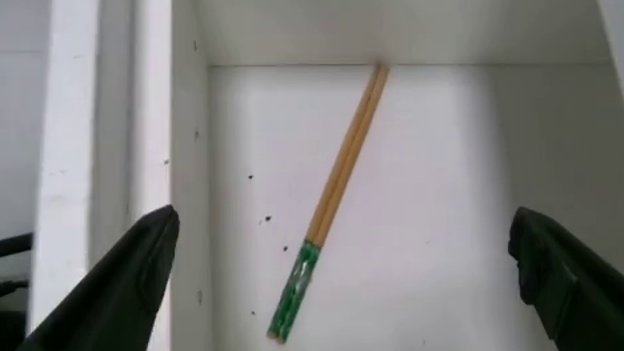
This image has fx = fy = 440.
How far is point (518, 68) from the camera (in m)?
0.349
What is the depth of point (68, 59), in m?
0.147
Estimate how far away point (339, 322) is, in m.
0.301
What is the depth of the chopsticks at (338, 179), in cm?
33.6
